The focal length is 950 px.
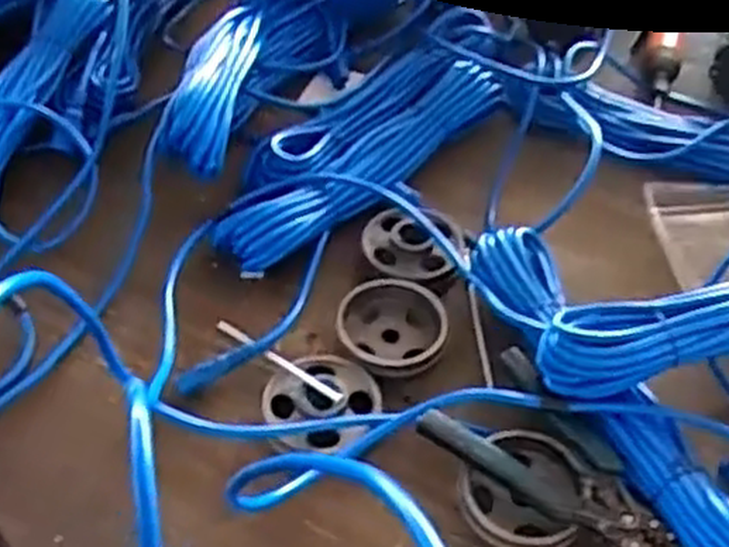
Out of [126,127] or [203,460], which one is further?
[126,127]

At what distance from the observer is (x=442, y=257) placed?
2.743ft

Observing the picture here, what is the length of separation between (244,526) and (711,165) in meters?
0.573

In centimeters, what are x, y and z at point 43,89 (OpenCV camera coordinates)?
(-32.4, -18.6, 95.5)

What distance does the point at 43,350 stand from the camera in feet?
2.547

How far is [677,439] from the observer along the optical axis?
681 mm

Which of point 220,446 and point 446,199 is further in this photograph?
point 446,199

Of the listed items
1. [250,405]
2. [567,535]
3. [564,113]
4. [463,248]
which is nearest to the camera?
[567,535]

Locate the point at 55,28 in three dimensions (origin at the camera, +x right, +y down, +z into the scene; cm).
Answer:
(-32.4, -25.6, 99.3)

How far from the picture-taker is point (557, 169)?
3.225ft

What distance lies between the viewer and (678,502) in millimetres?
650

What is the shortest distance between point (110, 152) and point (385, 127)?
0.877 ft

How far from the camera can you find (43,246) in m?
0.846

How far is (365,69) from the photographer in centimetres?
103.2

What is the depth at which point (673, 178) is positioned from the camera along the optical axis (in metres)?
0.926

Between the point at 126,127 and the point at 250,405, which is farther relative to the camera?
the point at 126,127

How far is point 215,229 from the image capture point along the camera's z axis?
0.833m

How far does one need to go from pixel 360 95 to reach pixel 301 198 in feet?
0.574

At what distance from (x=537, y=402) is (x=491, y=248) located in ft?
0.501

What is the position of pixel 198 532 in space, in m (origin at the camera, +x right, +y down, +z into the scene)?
(-0.117, 0.183, 0.669)

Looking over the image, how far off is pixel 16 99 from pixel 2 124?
0.035 meters

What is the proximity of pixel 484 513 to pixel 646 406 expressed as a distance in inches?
6.13

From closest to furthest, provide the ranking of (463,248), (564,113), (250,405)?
(250,405) < (463,248) < (564,113)
